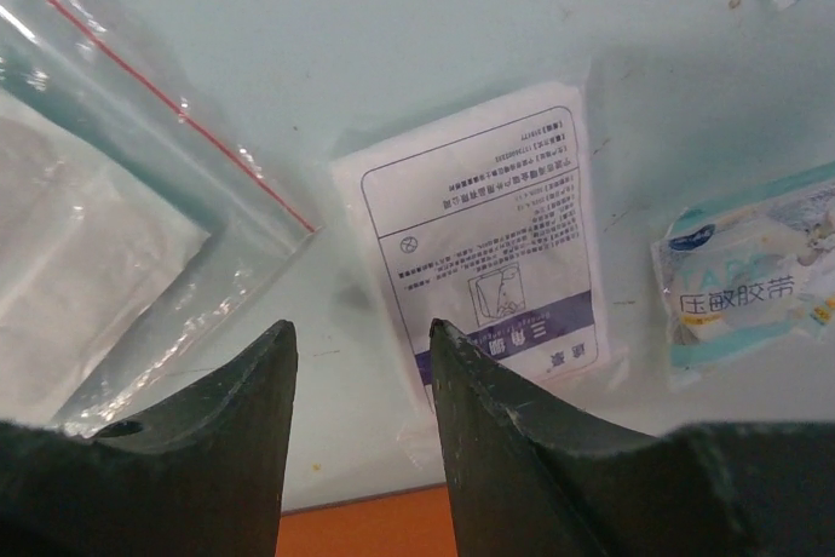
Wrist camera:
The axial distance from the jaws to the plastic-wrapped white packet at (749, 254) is 44 millimetres.
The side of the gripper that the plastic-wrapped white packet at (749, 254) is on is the right.
